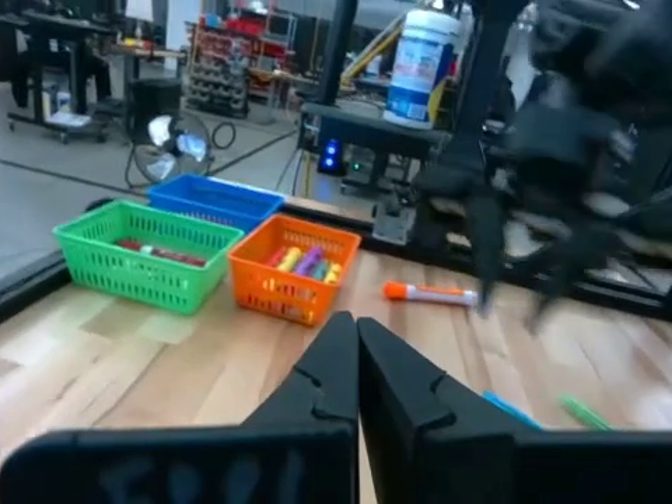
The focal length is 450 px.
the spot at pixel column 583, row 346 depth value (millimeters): 531
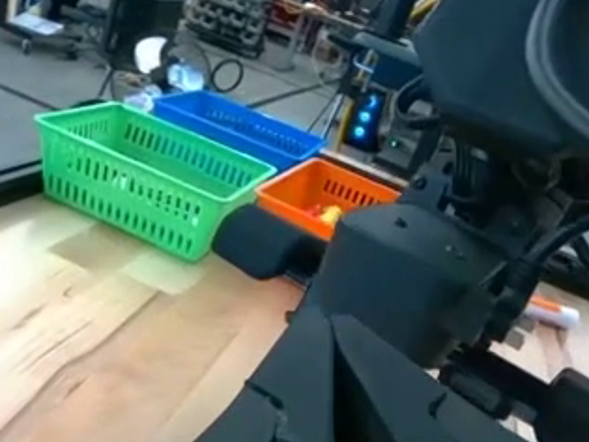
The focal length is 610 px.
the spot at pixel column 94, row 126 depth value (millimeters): 476
